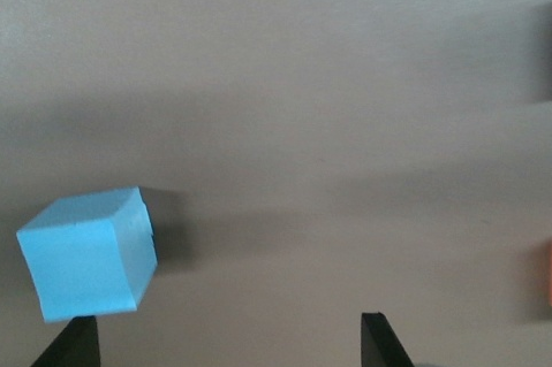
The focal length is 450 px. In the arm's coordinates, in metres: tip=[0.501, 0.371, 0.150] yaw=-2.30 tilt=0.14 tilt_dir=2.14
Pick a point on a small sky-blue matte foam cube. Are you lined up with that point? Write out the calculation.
Small sky-blue matte foam cube: pixel (89, 245)
Where the gripper would land: (250, 192)
Error right in the picture ≈ -0.086 m
Error up in the picture ≈ -0.009 m
Picture right, in the arm's axes = (cos(yaw), sin(yaw)) = (cos(-2.30), sin(-2.30)) = (-0.666, -0.746)
Picture up, in the arm's axes = (-sin(yaw), cos(yaw)) = (0.746, -0.666)
Move = error right * picture right + error up * picture up = -0.086 * (-0.666, -0.746) + (-0.009) * (0.746, -0.666) = (0.051, 0.070) m
New position = tip + move = (0.501, 0.371) + (0.051, 0.070) = (0.552, 0.441) m
Distance to move = sqrt(0.051^2 + 0.070^2) = 0.087 m
Lined up (within 0.02 m)? 0.087 >= 0.02, so no
